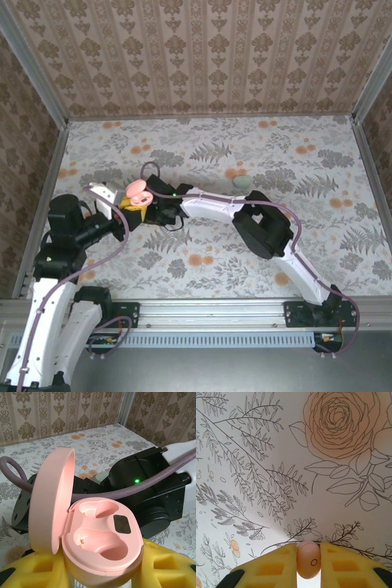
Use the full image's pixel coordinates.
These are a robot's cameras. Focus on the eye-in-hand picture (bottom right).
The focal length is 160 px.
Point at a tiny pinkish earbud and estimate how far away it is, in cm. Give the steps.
Pixel: (308, 560)
Opposite edges: (308, 540), (308, 579)
Size in pixels = 579 - 540 = 39 px
Physical size: about 2.2 cm
Distance from the camera = focal length * physical size / size in pixels = 160 * 2.2 / 39 = 9.0 cm
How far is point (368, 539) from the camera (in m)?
0.080
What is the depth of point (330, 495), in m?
0.085
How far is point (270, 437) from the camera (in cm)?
9.8
